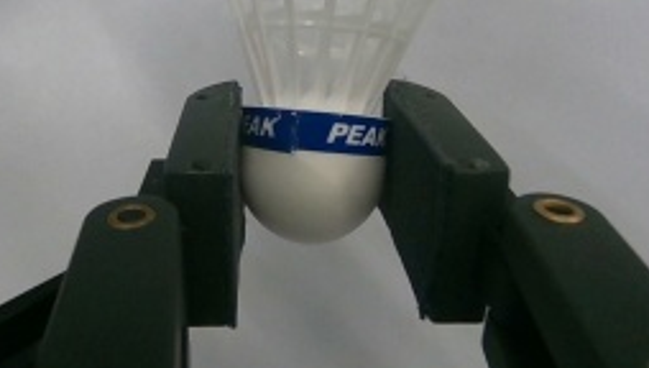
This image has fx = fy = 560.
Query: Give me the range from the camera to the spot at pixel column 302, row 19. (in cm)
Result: 8 centimetres
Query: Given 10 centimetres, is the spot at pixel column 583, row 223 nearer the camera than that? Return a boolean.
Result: true
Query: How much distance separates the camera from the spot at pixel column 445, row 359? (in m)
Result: 0.14 metres
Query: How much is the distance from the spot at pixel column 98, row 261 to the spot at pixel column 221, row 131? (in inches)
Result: 1 inch
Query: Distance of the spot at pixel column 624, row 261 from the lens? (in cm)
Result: 7 centimetres
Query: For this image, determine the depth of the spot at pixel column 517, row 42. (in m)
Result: 0.16 metres
